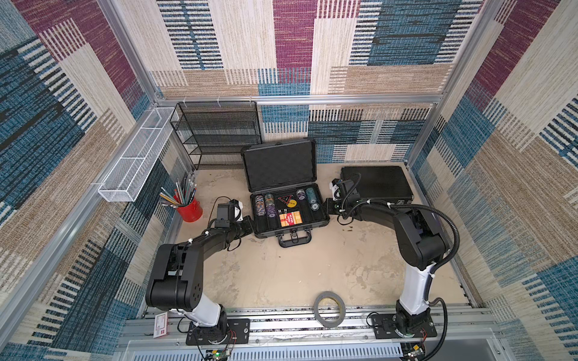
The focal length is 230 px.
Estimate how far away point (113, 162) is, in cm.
70.5
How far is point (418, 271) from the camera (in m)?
0.55
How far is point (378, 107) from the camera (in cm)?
102.1
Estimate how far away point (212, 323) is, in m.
0.62
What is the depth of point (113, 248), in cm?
72.9
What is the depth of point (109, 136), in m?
0.72
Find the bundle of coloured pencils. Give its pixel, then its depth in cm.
(184, 193), 98.1 cm
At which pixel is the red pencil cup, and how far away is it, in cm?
(194, 209), 96.6 cm
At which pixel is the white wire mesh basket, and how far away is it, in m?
(124, 182), 0.714 m
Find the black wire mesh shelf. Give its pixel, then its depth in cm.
(200, 123), 106.2 cm
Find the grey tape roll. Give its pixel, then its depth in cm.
(325, 322), 74.1 cm
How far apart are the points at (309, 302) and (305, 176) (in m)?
0.52
